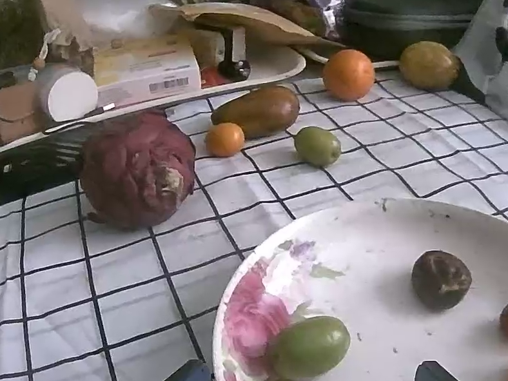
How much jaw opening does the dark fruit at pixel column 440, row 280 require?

Somewhere near 0.033 m.

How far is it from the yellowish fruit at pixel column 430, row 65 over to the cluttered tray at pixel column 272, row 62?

Just about 0.179 m.

